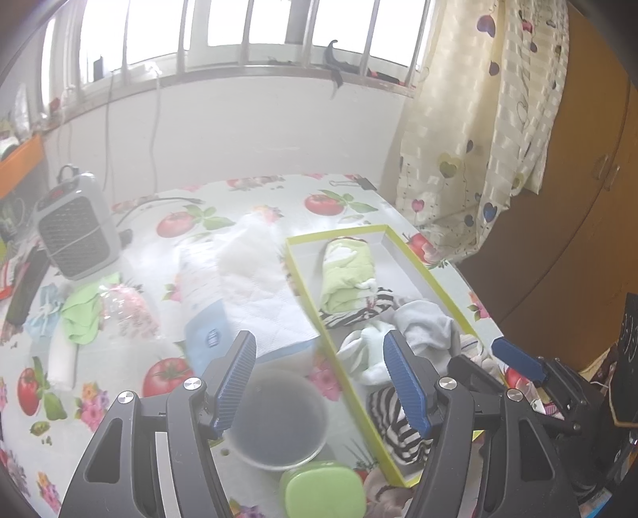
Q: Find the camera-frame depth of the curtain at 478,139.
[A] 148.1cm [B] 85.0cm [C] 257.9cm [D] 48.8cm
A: [D] 48.8cm
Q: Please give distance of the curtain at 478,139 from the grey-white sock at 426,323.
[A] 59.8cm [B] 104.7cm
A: [A] 59.8cm
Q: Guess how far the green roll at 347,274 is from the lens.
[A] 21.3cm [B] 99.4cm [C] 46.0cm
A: [A] 21.3cm
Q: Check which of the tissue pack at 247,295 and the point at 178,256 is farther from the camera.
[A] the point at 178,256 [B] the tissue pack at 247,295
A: [A] the point at 178,256
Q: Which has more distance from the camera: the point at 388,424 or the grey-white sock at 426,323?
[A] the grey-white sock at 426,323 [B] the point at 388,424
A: [A] the grey-white sock at 426,323
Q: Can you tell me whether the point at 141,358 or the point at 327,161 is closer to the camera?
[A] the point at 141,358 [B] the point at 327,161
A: [A] the point at 141,358
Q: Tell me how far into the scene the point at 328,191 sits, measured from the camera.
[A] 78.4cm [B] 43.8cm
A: [B] 43.8cm
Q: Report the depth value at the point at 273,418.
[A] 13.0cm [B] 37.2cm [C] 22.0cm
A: [A] 13.0cm
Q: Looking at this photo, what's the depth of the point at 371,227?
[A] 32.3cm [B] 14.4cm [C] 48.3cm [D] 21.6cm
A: [A] 32.3cm
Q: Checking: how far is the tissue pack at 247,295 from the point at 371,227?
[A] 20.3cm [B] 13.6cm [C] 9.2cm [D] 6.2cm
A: [A] 20.3cm
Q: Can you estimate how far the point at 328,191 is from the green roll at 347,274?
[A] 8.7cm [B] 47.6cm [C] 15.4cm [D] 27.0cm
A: [D] 27.0cm
